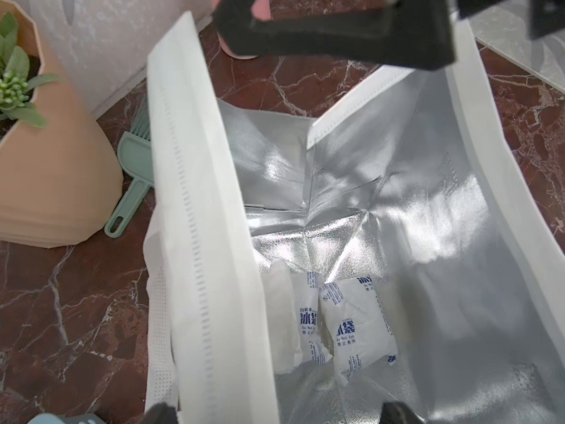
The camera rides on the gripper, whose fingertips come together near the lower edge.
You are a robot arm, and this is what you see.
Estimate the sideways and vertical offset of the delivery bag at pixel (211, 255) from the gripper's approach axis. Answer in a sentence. To center the delivery bag at pixel (211, 255) on the tool axis, the gripper moves 2.5 cm to the left and 3.2 cm up.
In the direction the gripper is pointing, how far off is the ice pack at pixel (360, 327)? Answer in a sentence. Depth-wise, along the approach, the ice pack at pixel (360, 327) lies in front of the fingers by 19.7 cm.
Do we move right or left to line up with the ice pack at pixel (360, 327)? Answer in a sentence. To reach the ice pack at pixel (360, 327), the hand has to go right.
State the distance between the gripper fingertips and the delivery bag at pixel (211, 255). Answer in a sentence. The gap between the jaw tips and the delivery bag at pixel (211, 255) is about 5.6 cm.
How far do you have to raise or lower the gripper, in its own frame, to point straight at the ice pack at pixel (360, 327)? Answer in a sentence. The TCP, moving up or down in the tool frame to center on the ice pack at pixel (360, 327), needs to go 13.8 cm down.
